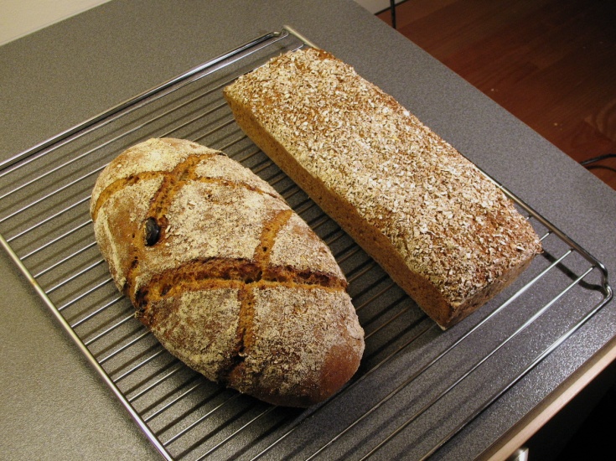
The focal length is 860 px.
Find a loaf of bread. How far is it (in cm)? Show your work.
Position in the image: (387, 181)
Endpoints: (254, 70), (505, 284)
Apparent size = √((505 − 254)² + (284 − 70)²) = 330 px
Physical size ≈ 26.0 cm
Distance = focal length × physical size ÷ apparent size = 860 × 26.0 ÷ 330 = 67.8 cm
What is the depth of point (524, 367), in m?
0.659
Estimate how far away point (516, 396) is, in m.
0.650
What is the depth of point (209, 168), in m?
0.672
